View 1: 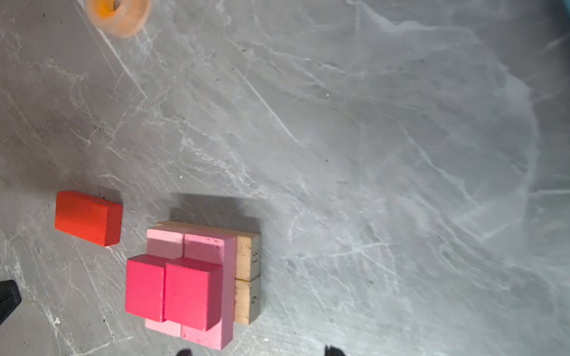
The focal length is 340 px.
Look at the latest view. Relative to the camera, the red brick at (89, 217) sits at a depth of 25.4cm.
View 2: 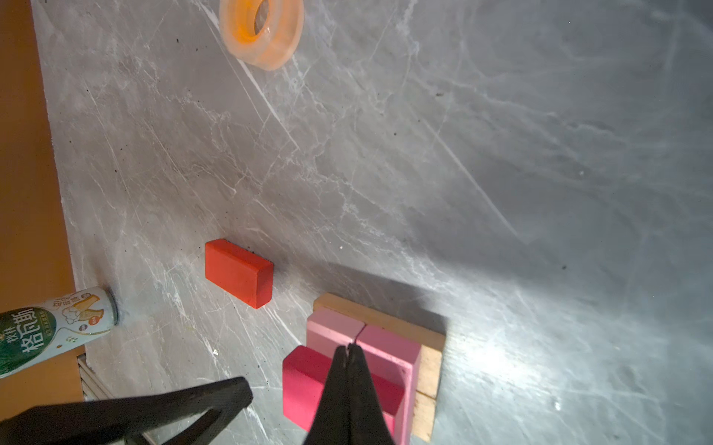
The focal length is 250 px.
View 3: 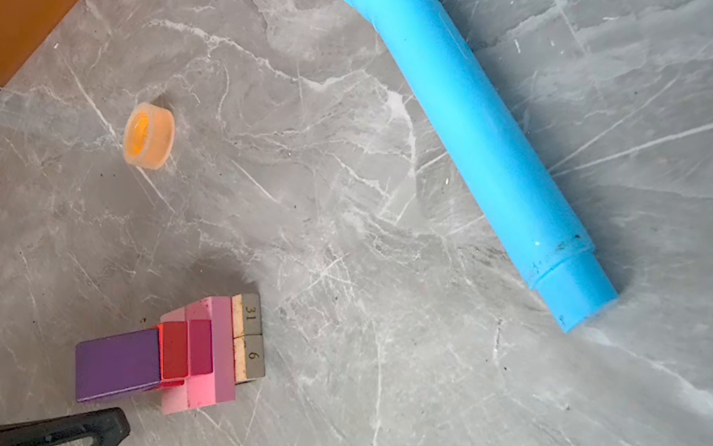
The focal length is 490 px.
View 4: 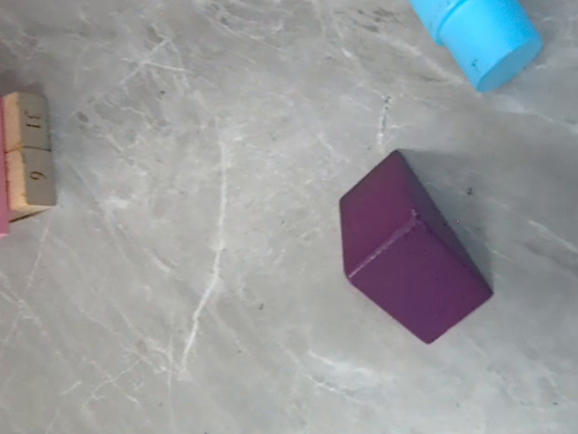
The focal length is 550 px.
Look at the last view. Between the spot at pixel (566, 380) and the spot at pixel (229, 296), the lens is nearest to the spot at pixel (566, 380).
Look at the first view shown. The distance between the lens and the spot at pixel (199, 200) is 23.4cm.
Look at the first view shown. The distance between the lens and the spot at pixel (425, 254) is 18.2cm.
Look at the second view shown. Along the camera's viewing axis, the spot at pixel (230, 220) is 20.2cm out.
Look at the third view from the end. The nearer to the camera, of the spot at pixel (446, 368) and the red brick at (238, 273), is the spot at pixel (446, 368).
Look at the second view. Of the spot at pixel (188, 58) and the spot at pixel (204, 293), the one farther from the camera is the spot at pixel (204, 293).
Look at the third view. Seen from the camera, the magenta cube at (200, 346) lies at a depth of 31.2cm.
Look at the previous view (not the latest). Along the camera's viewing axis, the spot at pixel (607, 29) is 20.3cm out.
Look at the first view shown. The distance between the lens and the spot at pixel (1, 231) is 32.3cm.
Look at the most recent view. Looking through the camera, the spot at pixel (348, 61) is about 20.3cm away.
